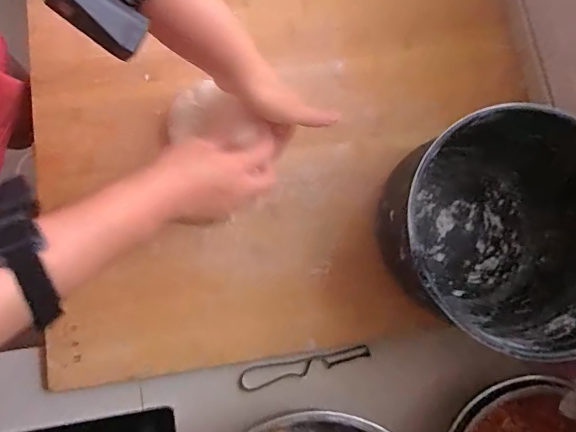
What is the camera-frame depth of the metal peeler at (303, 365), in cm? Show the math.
Opposite edges: (237, 383), (367, 345)
Real span across the line of sight ≈ 16.1 cm
Span in pixels = √((367 - 237)² + (383 - 345)²) = 135 px
Focal length ≈ 440 px
Distance = focal length · real span / span in pixels = 440 · 16.1 / 135 = 52.5 cm
